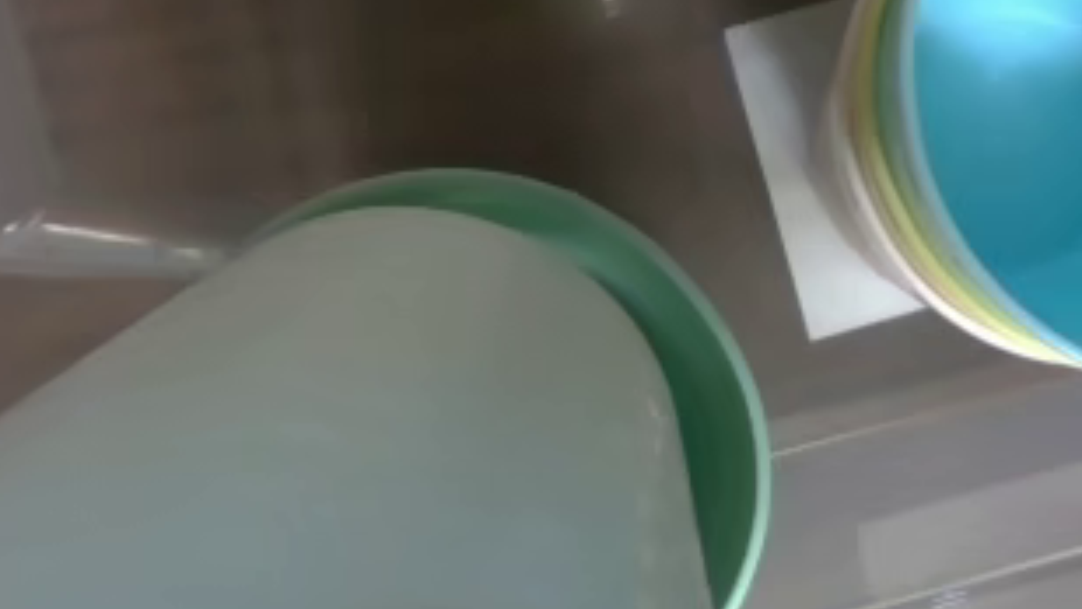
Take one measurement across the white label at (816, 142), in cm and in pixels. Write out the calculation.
Actual size ≈ 7.2 cm
Edge pixels: (785, 15), (863, 328)
Size in pixels = √((863 - 785)² + (328 - 15)²) = 323 px
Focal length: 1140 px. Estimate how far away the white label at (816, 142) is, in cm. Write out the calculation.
Distance = focal length · actual size / size in pixels = 1140 · 7.2 / 323 = 25.4 cm
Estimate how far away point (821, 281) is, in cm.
25.6
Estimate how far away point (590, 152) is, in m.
0.253
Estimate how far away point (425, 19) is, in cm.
25.0
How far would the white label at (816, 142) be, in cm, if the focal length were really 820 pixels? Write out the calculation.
Distance = focal length · actual size / size in pixels = 820 · 7.2 / 323 = 18.3 cm
